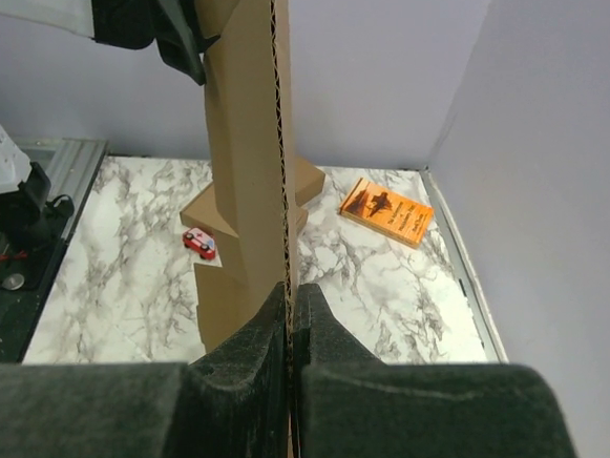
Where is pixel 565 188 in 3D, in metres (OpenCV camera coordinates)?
(0.366, -0.057, 0.567)

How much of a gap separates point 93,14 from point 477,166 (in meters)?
0.670

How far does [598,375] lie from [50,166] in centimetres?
100.4

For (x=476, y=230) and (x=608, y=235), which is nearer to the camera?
(x=608, y=235)

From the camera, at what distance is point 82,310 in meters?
0.647

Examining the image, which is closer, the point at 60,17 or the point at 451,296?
the point at 60,17

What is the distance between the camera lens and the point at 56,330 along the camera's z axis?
62.0 cm

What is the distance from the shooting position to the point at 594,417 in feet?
1.635

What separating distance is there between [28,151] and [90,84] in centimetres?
20.2

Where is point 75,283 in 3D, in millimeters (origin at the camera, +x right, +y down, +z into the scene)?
(-376, 89, 679)

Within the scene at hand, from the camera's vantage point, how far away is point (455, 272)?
78.3 cm

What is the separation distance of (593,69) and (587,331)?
339 mm

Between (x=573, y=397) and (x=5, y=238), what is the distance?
2.973 feet

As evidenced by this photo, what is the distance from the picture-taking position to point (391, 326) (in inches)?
27.06

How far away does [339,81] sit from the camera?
33.50 inches

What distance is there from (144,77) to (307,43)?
1.074ft

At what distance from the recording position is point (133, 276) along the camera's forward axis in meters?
0.699

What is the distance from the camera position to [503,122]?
717 mm

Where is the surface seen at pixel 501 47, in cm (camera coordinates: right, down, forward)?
(34.9, -32.2, 72.6)

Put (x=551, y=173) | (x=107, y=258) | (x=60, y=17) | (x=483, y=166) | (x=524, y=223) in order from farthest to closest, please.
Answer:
(x=483, y=166) > (x=107, y=258) > (x=524, y=223) > (x=551, y=173) > (x=60, y=17)

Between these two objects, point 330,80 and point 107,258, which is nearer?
point 107,258

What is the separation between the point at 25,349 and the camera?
59.6 centimetres

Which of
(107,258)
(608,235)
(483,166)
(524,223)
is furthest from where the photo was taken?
(483,166)
